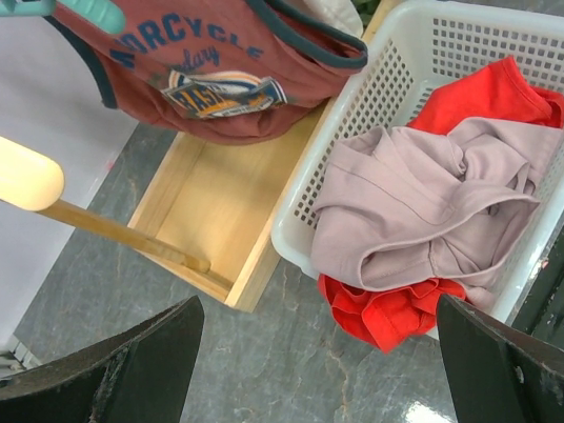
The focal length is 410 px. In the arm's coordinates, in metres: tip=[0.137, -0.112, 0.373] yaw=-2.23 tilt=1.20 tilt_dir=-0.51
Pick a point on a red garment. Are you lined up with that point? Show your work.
Red garment: pixel (383, 318)
Where the gripper would land if it went straight down: (433, 353)
Gap right in the image ≈ -0.028 m
Gap up in the image ≈ 0.026 m
Image right, in the arm's axes = (cos(yaw), sin(yaw)) = (cos(-2.23), sin(-2.23)) = (-0.612, -0.790)
Image up, in the arm's axes = (-sin(yaw), cos(yaw)) = (0.790, -0.612)
Move = gap right · image right + gap up · image up = -0.028 · (-0.612, -0.790) + 0.026 · (0.790, -0.612) = (0.038, 0.006) m
Goal = tip + move = (0.137, -0.112) + (0.038, 0.006) = (0.175, -0.106) m
Length of the move = √(0.038² + 0.006²) = 0.038 m
Lined up (within 0.02 m)? 0.038 ≥ 0.02, so no
